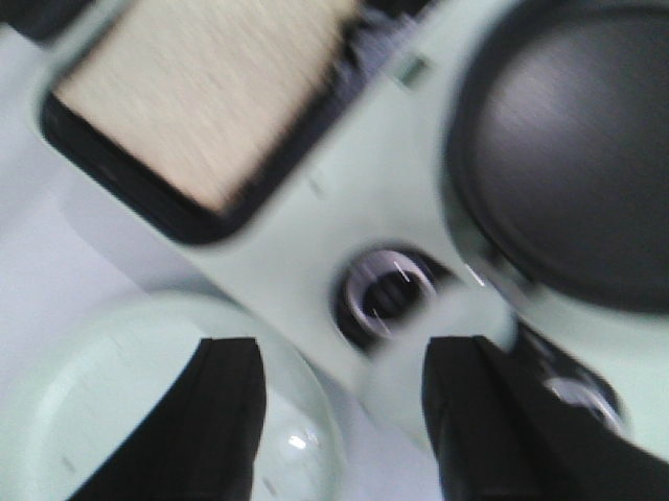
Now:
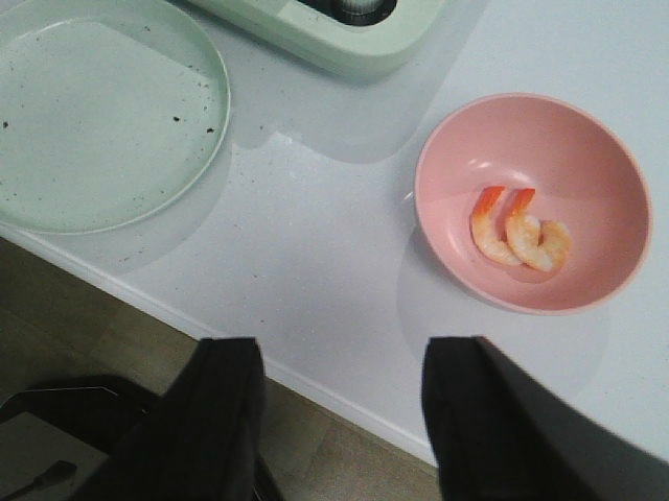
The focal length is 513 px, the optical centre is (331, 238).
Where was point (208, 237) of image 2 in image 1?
out of view
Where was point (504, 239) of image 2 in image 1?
out of view
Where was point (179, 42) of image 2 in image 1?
[286, 369]
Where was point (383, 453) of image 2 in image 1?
out of view
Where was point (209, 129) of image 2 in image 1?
out of view
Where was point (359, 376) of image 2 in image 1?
out of view
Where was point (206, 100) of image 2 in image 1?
[314, 470]
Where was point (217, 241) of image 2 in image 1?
out of view
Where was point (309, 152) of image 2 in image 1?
out of view
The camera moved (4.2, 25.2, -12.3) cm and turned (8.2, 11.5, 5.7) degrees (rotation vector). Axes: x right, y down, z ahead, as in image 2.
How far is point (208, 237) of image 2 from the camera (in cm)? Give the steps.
Match in image 1: out of view, so can't triangulate
Depth by eye ≈ 33.6 cm
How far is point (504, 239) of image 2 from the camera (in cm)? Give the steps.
Match in image 1: out of view, so can't triangulate
Depth by eye ≈ 33.2 cm
